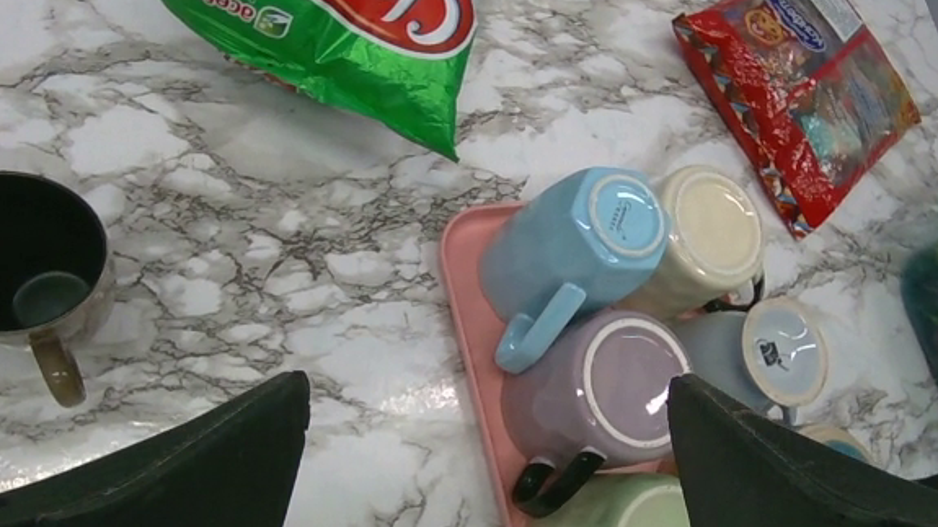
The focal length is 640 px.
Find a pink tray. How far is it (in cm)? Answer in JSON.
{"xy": [478, 327], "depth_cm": 40.5}
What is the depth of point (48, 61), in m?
0.35
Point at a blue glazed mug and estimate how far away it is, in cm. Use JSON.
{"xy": [583, 245], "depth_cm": 32.7}
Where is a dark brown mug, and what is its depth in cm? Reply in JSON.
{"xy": [49, 266], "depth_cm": 31.0}
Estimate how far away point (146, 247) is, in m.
0.34
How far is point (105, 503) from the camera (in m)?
0.08
